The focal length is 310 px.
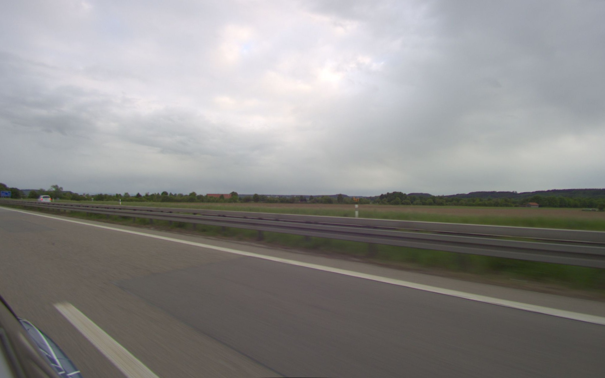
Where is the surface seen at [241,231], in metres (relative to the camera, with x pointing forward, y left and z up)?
(11.21, 2.02, -1.52)

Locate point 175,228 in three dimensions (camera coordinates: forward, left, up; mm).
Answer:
(13497, 5226, -1682)

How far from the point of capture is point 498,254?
5467 mm

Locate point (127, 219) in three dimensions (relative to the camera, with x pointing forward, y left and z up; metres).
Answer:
(18.19, 9.84, -1.77)

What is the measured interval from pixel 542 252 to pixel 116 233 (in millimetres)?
13229

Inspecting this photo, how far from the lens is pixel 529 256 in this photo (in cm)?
519

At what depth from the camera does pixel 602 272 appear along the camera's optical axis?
4.82 meters

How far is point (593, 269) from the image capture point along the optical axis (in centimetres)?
540

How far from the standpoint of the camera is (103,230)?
13.3 m

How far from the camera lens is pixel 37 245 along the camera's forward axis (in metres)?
9.24

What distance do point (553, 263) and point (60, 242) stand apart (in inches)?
501

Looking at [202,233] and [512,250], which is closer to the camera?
[512,250]

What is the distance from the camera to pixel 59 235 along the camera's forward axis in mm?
11817

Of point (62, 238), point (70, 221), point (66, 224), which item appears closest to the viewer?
point (62, 238)

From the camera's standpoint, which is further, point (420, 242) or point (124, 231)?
point (124, 231)

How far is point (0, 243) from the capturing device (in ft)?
31.8

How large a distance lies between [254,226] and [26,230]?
433 inches

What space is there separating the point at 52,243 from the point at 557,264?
41.9 feet

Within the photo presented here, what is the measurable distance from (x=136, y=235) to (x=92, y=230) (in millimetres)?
3166

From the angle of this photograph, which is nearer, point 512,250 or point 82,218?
point 512,250

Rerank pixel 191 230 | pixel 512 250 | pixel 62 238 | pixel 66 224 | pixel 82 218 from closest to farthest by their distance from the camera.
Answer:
pixel 512 250 < pixel 62 238 < pixel 191 230 < pixel 66 224 < pixel 82 218

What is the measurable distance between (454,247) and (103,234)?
12.0 meters

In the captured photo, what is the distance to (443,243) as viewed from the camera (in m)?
6.14
